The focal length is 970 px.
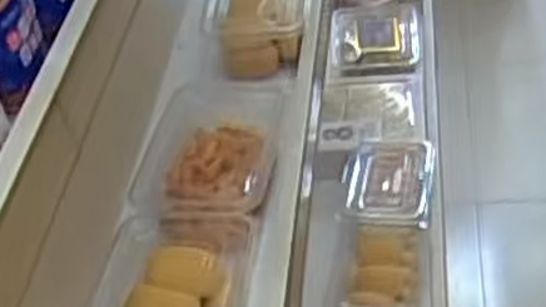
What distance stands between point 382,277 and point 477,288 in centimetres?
76.8

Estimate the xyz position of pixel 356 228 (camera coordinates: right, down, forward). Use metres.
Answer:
(0.127, 0.114, 1.470)

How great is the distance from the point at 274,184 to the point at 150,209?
0.470 ft

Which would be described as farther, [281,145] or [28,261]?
[281,145]

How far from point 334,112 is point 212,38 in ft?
1.48

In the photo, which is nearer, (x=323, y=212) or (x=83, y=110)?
(x=83, y=110)

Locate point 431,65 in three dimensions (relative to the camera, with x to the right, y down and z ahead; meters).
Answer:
(0.292, -0.162, 1.779)

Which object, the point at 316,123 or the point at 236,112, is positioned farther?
the point at 316,123

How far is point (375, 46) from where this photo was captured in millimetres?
1802

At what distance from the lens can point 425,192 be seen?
151.6cm

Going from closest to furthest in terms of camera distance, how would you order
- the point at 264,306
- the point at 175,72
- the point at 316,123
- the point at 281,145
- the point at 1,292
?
1. the point at 1,292
2. the point at 264,306
3. the point at 281,145
4. the point at 175,72
5. the point at 316,123

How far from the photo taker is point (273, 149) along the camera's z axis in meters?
1.11

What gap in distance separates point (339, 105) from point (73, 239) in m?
0.54

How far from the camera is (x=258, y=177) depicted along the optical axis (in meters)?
1.06

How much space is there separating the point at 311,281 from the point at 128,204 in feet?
1.48

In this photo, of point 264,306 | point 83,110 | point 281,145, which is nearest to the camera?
point 83,110

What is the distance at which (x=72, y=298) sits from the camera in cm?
143.7

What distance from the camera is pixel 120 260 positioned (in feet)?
3.16

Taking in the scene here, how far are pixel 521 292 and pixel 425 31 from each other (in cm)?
66.1

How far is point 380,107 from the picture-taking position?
5.635ft

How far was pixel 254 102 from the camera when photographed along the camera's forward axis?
3.840 ft

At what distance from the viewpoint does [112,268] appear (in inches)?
37.52

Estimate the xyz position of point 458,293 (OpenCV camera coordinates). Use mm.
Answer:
(408, 308, 2100)
